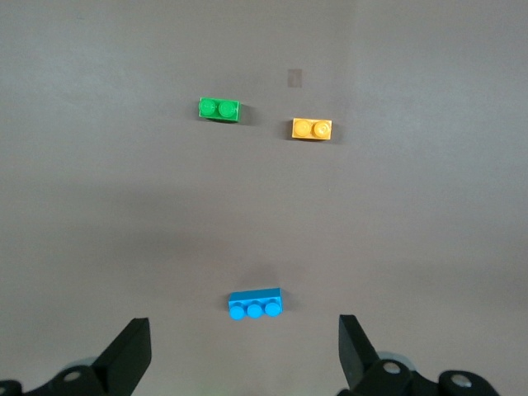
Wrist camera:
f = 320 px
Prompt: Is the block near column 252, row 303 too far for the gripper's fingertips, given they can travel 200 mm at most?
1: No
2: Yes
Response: 2

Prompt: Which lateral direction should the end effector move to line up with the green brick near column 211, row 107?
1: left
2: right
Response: 1

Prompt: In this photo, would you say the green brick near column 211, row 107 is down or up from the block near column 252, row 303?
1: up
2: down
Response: 1

